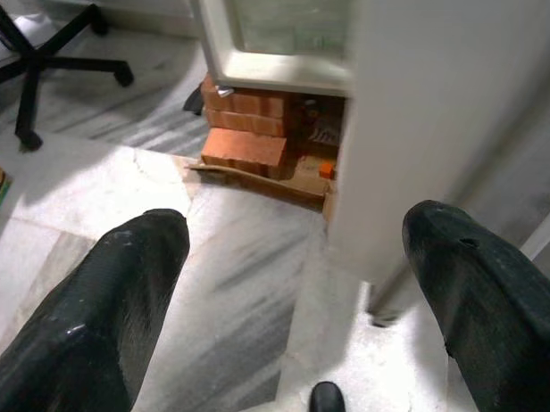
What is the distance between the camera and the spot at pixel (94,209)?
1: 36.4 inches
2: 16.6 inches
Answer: 1
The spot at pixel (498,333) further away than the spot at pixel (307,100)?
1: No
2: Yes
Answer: 1
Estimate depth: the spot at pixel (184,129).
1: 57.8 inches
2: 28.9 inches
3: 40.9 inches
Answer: 3
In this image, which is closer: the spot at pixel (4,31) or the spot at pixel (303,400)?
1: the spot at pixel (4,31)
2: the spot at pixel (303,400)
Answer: 2
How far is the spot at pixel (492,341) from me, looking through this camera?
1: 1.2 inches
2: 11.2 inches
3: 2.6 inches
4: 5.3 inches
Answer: 3
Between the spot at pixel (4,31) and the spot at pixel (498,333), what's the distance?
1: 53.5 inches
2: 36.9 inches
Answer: 1
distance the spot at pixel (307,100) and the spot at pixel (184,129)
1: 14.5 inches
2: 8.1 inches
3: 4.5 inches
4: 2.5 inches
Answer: 1
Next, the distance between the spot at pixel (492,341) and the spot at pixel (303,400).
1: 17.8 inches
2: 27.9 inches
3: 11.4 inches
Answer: 2
